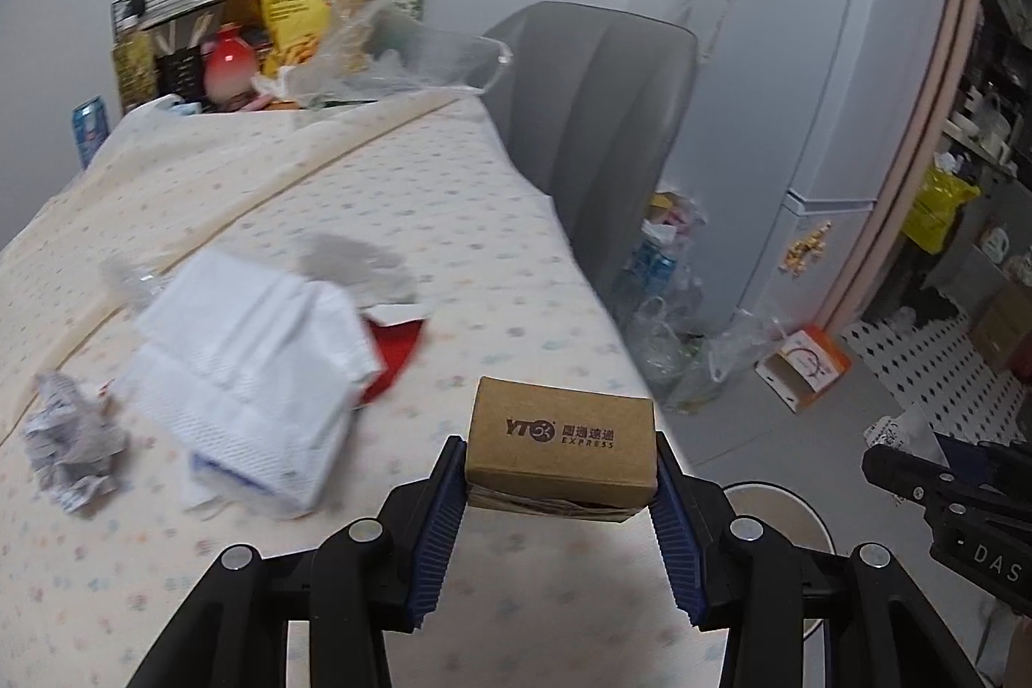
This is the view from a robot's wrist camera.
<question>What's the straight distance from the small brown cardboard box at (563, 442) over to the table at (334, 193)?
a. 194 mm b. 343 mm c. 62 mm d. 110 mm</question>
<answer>b</answer>
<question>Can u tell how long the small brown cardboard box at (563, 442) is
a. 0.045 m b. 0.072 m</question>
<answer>a</answer>
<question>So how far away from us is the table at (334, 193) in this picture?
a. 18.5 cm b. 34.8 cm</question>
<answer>b</answer>
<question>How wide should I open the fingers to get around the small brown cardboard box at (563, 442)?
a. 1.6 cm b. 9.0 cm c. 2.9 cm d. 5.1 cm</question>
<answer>c</answer>
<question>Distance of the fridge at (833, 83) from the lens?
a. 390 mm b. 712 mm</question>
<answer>b</answer>
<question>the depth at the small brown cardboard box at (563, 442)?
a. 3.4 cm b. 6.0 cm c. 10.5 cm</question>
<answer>c</answer>
